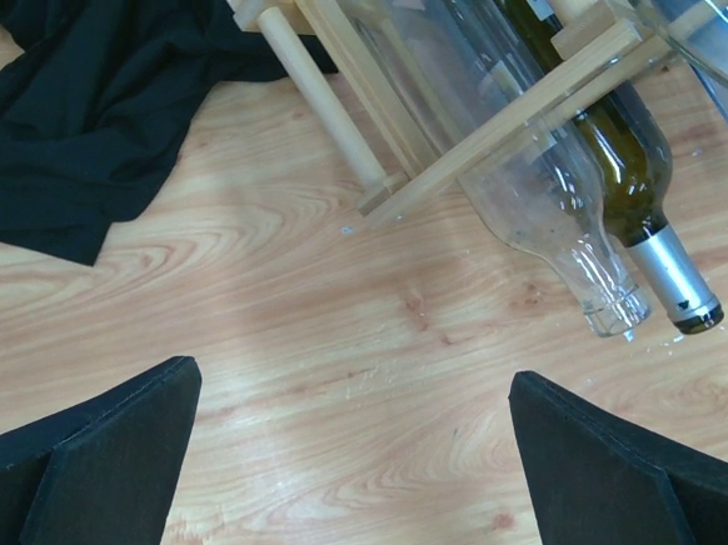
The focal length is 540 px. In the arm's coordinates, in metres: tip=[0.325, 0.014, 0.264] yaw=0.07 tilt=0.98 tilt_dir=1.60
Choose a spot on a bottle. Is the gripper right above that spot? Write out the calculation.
Bottle: pixel (623, 136)
Spot straight below the gripper: (333, 367)
Offset right in the image ≈ 0.161 m
Offset up in the image ≈ 0.135 m
Image right, in the arm's axes = (cos(yaw), sin(yaw)) = (cos(0.07), sin(0.07)) = (0.998, 0.070)
Image up, in the arm's axes = (-sin(yaw), cos(yaw)) = (-0.070, 0.998)
Move = offset right * image right + offset up * image up = 0.161 * (0.998, 0.070) + 0.135 * (-0.070, 0.998) = (0.151, 0.146) m
Goal = tip + move = (0.325, 0.014) + (0.151, 0.146) = (0.476, 0.160) m
Length of the move = sqrt(0.151^2 + 0.146^2) = 0.210 m
Lined up (within 0.02 m)? 0.210 >= 0.02, so no
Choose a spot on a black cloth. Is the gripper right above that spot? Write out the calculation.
Black cloth: pixel (78, 124)
Spot straight below the gripper: (333, 367)
Offset right in the image ≈ -0.172 m
Offset up in the image ≈ 0.154 m
Image right, in the arm's axes = (cos(yaw), sin(yaw)) = (cos(0.07), sin(0.07)) = (0.998, 0.070)
Image up, in the arm's axes = (-sin(yaw), cos(yaw)) = (-0.070, 0.998)
Move = offset right * image right + offset up * image up = -0.172 * (0.998, 0.070) + 0.154 * (-0.070, 0.998) = (-0.182, 0.142) m
Goal = tip + move = (0.325, 0.014) + (-0.182, 0.142) = (0.143, 0.156) m
Length of the move = sqrt((-0.182)^2 + 0.142^2) = 0.231 m
Lined up (within 0.02 m)? 0.231 >= 0.02, so no
